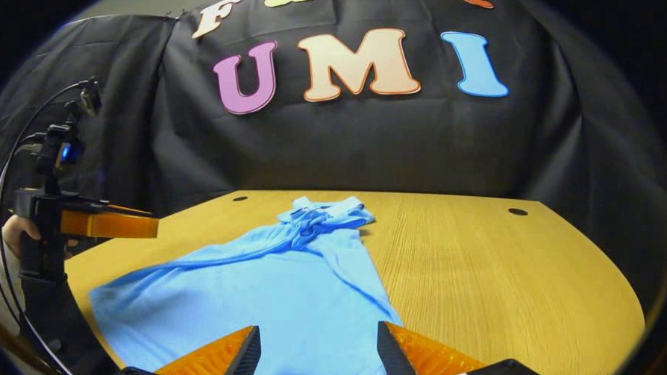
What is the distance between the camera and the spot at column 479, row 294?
219 mm

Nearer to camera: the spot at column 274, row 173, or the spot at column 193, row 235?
the spot at column 193, row 235

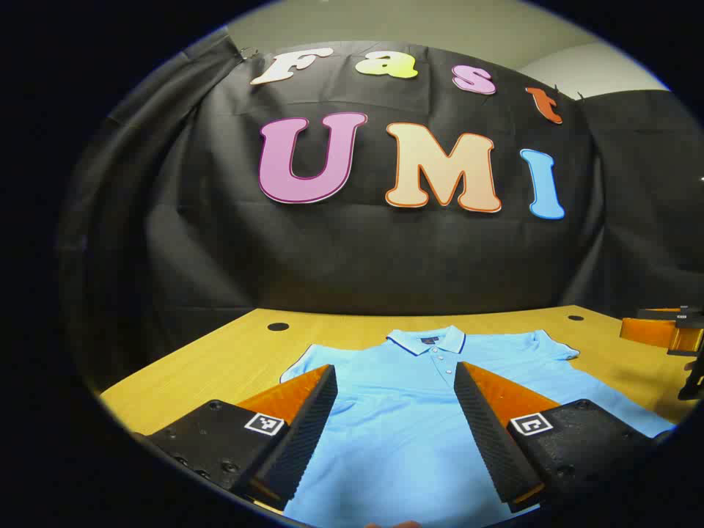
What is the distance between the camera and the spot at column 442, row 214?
570 mm

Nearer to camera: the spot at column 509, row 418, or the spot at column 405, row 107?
the spot at column 509, row 418

